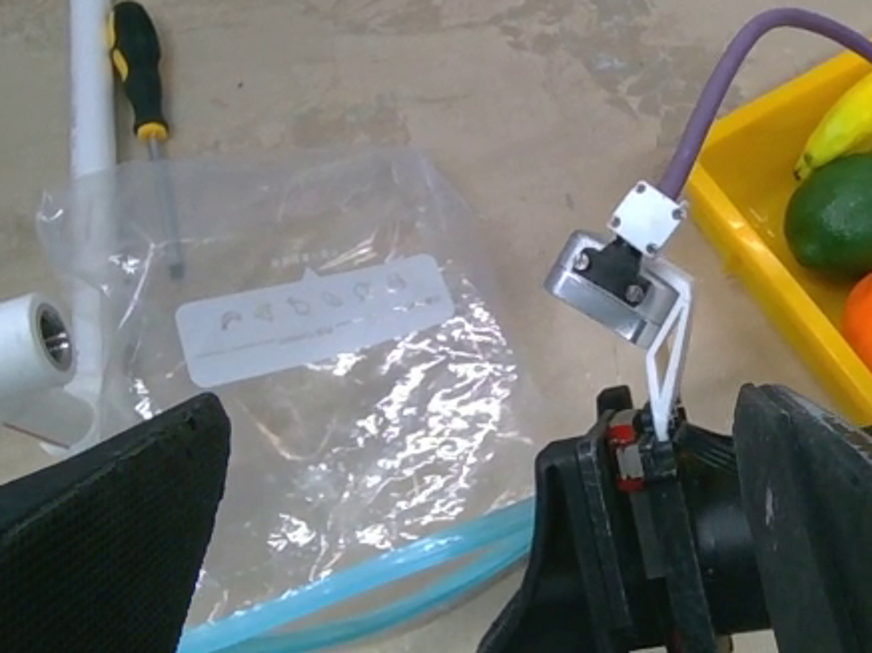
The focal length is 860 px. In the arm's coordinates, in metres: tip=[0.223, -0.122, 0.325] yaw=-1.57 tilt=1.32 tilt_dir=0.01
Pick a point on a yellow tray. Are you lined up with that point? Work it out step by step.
Yellow tray: pixel (759, 260)
Going straight down, the gripper lands at: (534, 596)
Gap right in the image ~ 0.115 m
Gap up in the image ~ 0.154 m
Image right, in the arm's axes = (cos(yaw), sin(yaw)) = (cos(-1.57), sin(-1.57)) = (0.001, -1.000)
Image up, in the arm's axes = (-sin(yaw), cos(yaw)) = (1.000, 0.001)
Move = gap right * image right + gap up * image up = 0.115 * (0.001, -1.000) + 0.154 * (1.000, 0.001) = (0.154, -0.115) m
Target = tip + move = (0.223, -0.122) + (0.154, -0.115) = (0.377, -0.237) m
Distance to move = sqrt(0.154**2 + (-0.115)**2) = 0.192 m
Lined up (within 0.02 m)? 0.192 >= 0.02, so no
